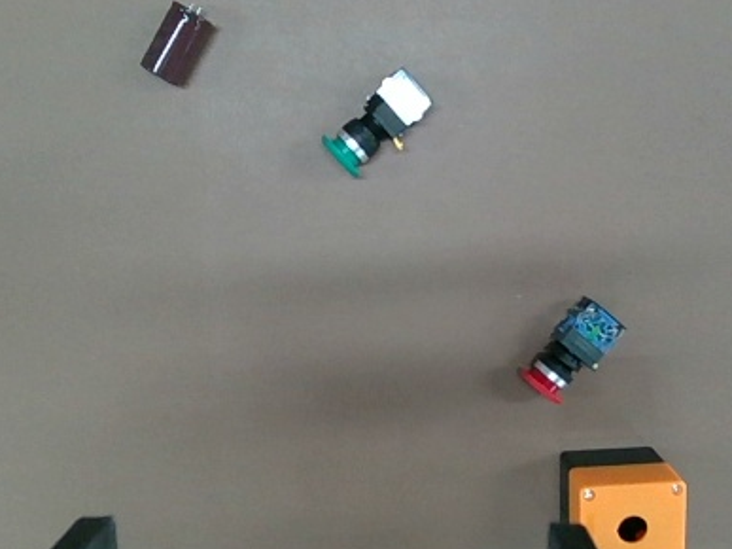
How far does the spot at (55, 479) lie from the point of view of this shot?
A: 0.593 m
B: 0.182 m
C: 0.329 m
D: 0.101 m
A
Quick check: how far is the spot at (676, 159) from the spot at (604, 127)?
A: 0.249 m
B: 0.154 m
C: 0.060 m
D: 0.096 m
C
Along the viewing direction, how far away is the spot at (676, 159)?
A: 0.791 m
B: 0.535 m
B
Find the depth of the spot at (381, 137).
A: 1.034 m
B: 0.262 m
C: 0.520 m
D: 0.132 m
C
